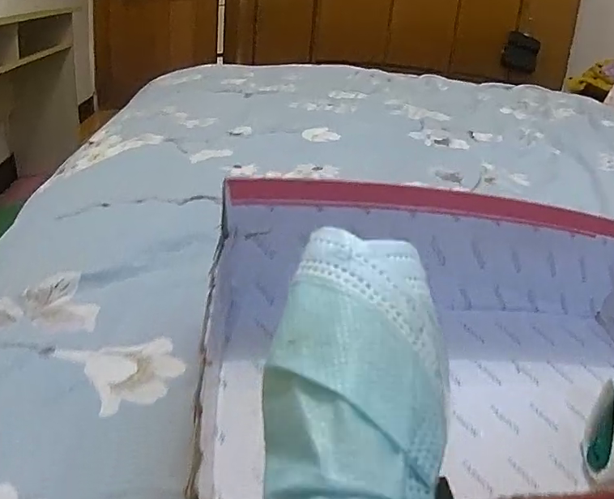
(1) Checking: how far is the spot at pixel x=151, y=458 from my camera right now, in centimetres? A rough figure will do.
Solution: 22
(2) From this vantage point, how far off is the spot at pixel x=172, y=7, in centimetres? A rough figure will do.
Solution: 289
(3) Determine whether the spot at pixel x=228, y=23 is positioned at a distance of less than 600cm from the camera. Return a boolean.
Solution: true
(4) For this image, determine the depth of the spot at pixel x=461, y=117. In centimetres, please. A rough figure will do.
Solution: 90
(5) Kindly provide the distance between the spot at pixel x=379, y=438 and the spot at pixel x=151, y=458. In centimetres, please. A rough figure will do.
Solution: 17
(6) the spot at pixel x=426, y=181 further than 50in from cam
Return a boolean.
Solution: false
